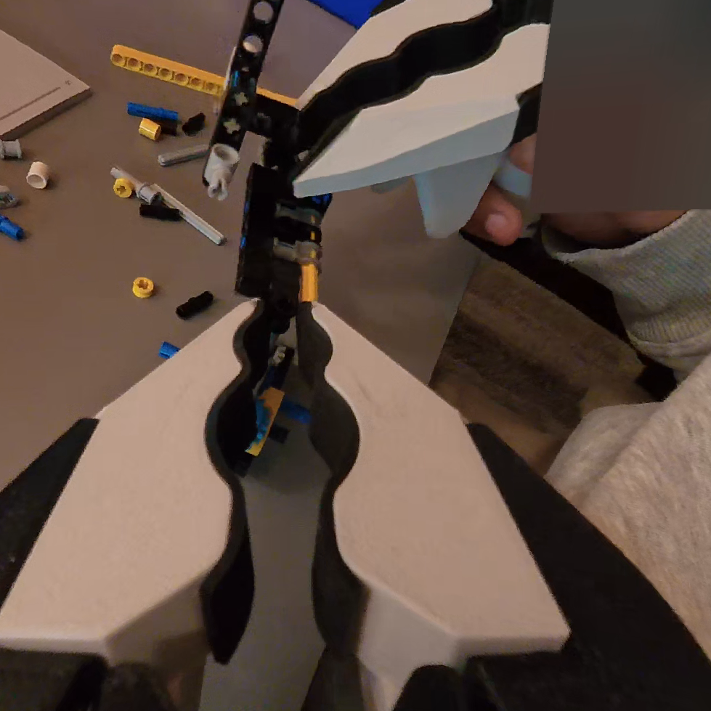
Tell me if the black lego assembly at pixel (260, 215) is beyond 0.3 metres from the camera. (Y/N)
N.

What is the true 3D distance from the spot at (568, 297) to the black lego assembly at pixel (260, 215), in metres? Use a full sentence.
The distance from the spot at (568, 297) to the black lego assembly at pixel (260, 215) is 0.224 metres.

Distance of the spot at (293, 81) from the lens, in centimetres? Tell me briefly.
The depth of the spot at (293, 81) is 35.2 centimetres.

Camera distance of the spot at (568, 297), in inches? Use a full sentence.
The camera sees the spot at (568, 297) at a depth of 13.3 inches.

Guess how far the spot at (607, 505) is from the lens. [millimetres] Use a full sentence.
The camera sees the spot at (607, 505) at a depth of 202 millimetres.

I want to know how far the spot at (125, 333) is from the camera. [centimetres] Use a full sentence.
The camera is separated from the spot at (125, 333) by 20.1 centimetres.

